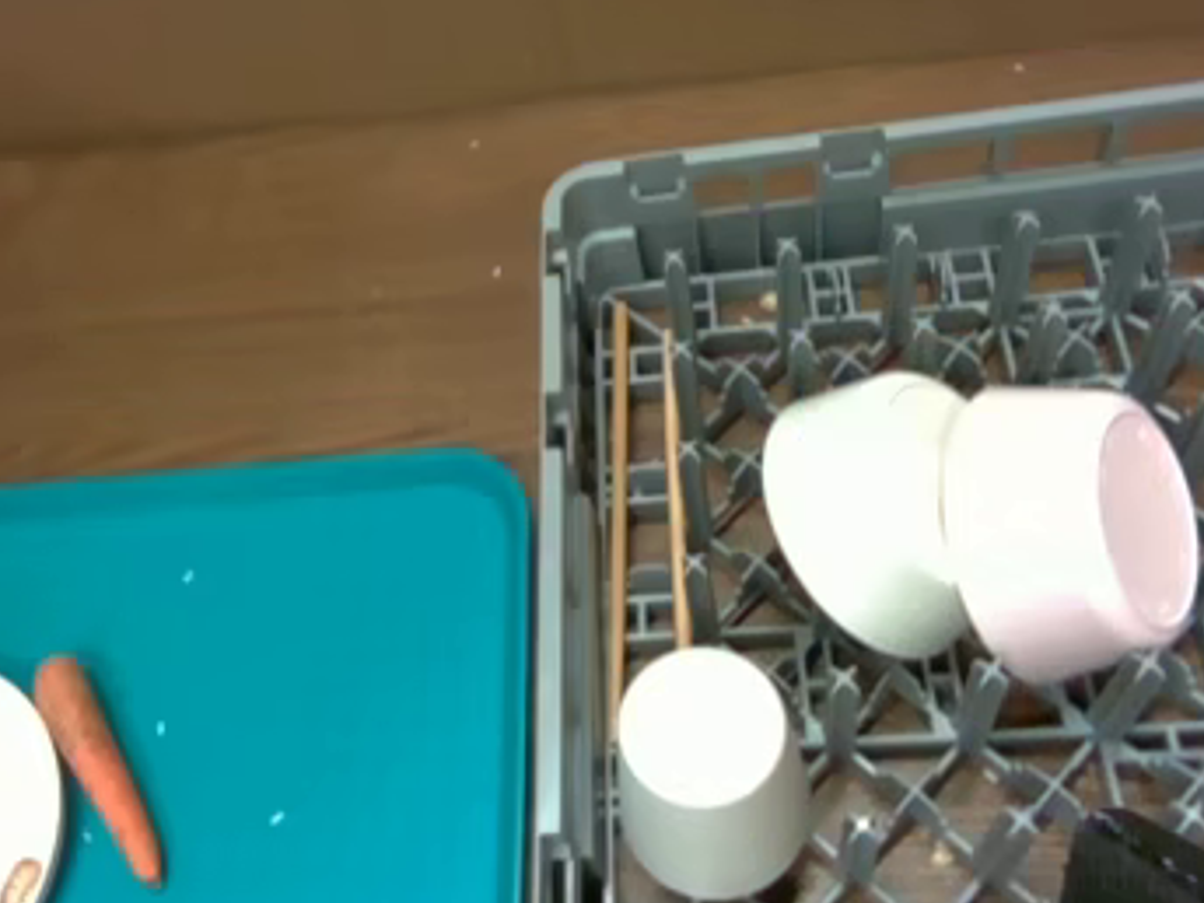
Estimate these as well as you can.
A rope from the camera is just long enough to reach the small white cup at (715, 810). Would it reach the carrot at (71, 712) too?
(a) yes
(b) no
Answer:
b
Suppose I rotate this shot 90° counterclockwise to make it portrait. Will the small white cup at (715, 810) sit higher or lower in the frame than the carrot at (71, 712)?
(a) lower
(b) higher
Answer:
b
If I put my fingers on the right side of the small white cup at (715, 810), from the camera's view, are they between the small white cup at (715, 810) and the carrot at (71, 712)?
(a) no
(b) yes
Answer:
a
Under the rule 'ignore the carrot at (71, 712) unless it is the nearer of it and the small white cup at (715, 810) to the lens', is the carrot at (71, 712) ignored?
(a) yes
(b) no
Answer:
a
